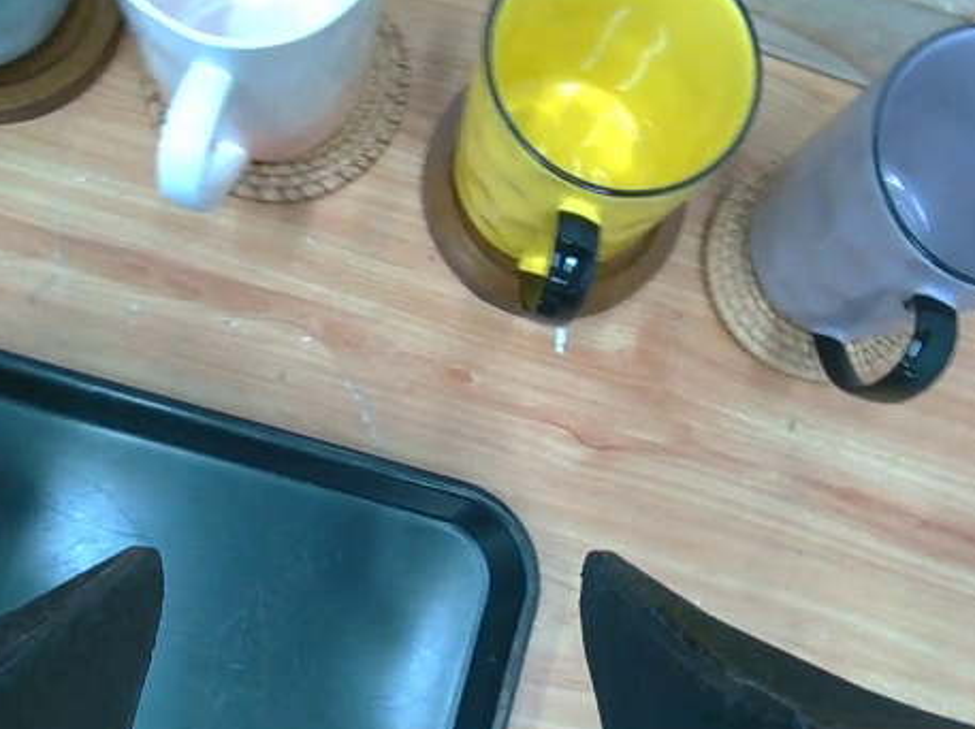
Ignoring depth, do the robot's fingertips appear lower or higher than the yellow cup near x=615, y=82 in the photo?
lower

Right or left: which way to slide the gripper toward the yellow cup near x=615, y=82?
right

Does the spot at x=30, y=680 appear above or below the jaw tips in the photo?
below

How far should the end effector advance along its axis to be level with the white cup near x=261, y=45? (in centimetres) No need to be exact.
17 cm

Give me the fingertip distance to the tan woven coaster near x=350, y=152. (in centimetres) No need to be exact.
24 cm

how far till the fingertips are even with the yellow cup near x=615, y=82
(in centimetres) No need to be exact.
23 cm

